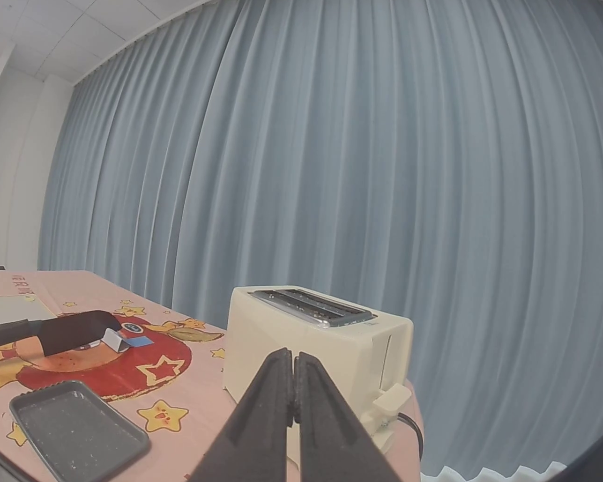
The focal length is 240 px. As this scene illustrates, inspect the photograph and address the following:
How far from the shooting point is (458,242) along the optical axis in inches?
31.57

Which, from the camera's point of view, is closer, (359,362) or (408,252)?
(359,362)

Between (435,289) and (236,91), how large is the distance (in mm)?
1409

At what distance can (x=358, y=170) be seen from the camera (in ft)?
3.052

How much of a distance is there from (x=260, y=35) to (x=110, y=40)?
2.094 m

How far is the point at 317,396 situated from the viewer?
6.9cm

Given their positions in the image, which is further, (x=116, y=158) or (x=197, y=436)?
(x=116, y=158)

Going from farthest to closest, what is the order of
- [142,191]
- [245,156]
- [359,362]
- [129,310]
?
[142,191], [245,156], [129,310], [359,362]

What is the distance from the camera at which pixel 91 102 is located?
193.4 cm

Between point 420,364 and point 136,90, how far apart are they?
2.653m

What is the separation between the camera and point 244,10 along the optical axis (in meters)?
1.240

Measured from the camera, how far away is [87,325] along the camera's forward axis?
0.322m

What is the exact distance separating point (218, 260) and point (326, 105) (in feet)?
2.874

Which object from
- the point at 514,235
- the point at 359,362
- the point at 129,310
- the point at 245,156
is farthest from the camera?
the point at 245,156

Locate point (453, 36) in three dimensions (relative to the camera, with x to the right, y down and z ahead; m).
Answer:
(0.722, -0.945, 0.796)

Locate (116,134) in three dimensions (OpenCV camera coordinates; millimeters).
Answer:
(-1538, -875, 1596)

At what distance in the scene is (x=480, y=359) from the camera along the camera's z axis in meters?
0.771

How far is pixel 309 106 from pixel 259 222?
564 millimetres

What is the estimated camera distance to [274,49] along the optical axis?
1115 millimetres

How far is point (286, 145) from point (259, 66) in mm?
579

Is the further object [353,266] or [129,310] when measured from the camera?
[353,266]

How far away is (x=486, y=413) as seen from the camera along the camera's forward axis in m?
0.742

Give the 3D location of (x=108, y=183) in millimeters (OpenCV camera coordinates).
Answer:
(-1510, -435, 1559)
